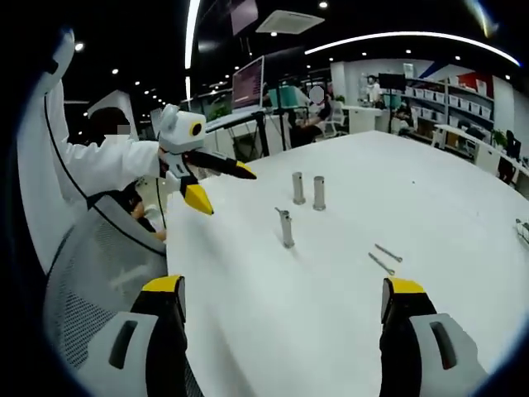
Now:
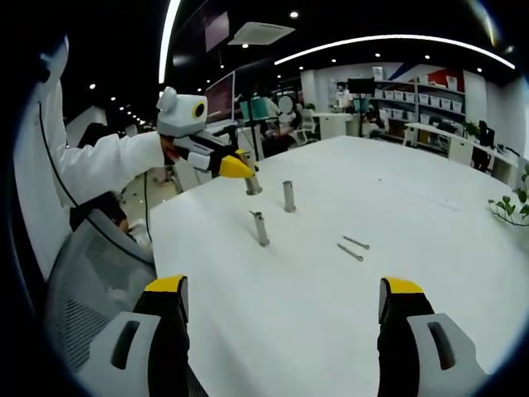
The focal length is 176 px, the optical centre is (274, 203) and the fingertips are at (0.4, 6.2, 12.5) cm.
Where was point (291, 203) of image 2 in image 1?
[321, 200]
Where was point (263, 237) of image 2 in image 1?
[288, 238]
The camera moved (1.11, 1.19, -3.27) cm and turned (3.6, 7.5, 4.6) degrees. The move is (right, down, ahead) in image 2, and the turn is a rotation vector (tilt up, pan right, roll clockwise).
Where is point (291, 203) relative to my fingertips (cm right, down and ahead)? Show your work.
Match in image 1: (321, 200)
Lens distortion: small
Corrected for the turn = (321, 200) rotated by (-3.6, -7.5, -4.6) degrees = (297, 208)
Disparity in x = 297 - 291 = 6 px, too small to triangulate
Estimated depth ≈ 37.0 cm
Right of the camera = (x - centre x) · depth / focal length = (291 - 274) · 37.0 / 176 = 3.6 cm
Down from the camera = (y - centre y) · depth / focal length = (203 - 203) · 37.0 / 176 = 0.0 cm
From the fingertips = (right, down, depth) - fingertips = (3.6, 0.0, 37.0) - (0.4, 6.2, 12.5) = (3.2, -6.2, 24.5) cm
Is that point where the fingertips would close? no
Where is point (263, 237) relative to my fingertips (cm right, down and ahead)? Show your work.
Match in image 1: (288, 238)
Lens distortion: small
Corrected for the turn = (288, 238) rotated by (-3.6, -7.5, -4.6) degrees = (268, 249)
Disparity in y = 249 - 237 = 12 px
Pixels from centre = 249 - 203 = 46 px
Depth = (focal length · move down - pixels from centre · move ahead) / disparity = (176 · 1.19 - 46 · (-3.27)) / 12 = (209.44 - (-150.42)) / 12 = 359.86 / 12 = 30.0 cm
Right of the camera ≈ -2.0 cm
Down from the camera ≈ 6.0 cm
From the fingertips = (right, down, depth) - fingertips = (-2.0, 6.0, 30.0) - (0.4, 6.2, 12.5) = (-2.4, -0.2, 17.5) cm
Is that point where the fingertips would close? no
